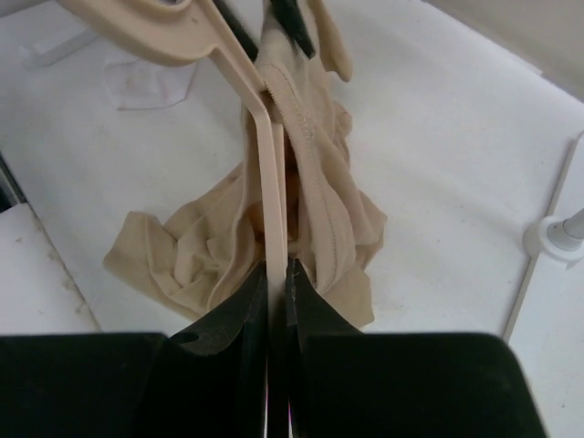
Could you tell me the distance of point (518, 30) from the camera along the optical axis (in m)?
0.580

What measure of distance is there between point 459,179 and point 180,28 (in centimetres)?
43.4

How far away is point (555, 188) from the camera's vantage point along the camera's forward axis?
1.507 feet

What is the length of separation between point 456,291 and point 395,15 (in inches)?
19.23

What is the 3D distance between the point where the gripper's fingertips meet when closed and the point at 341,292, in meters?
0.240

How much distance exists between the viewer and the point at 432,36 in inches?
23.41

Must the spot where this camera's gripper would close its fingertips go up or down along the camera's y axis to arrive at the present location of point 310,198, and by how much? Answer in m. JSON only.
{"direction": "up", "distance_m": 0.030}

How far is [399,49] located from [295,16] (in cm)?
46.4

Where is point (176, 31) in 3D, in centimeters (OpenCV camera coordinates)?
(-3.5, -5.6, 10.5)

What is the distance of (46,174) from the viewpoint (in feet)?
1.479

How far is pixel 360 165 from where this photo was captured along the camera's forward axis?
0.469 m

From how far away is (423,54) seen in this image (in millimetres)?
573

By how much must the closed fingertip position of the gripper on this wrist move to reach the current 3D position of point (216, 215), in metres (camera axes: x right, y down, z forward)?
(-0.081, -0.026, 0.253)

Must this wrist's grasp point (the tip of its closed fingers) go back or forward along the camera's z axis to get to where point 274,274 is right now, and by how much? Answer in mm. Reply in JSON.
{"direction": "back", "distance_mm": 25}

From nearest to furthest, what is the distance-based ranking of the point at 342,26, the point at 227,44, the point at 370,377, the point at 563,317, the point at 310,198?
1. the point at 370,377
2. the point at 227,44
3. the point at 310,198
4. the point at 563,317
5. the point at 342,26

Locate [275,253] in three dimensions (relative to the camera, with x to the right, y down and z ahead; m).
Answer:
(-0.007, 0.011, 0.130)

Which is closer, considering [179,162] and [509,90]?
[179,162]

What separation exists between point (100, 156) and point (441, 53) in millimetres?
534

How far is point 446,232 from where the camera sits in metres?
0.427

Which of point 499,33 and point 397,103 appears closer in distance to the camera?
point 397,103

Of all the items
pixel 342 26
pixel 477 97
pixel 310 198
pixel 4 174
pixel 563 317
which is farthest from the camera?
pixel 342 26

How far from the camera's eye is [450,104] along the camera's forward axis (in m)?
0.524

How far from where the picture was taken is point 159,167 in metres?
0.460

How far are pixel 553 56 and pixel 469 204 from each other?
33.0 centimetres

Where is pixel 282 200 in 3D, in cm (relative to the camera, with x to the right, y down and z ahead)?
(-0.4, -0.8, 13.8)

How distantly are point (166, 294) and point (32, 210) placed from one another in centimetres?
22.0

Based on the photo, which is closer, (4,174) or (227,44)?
(227,44)
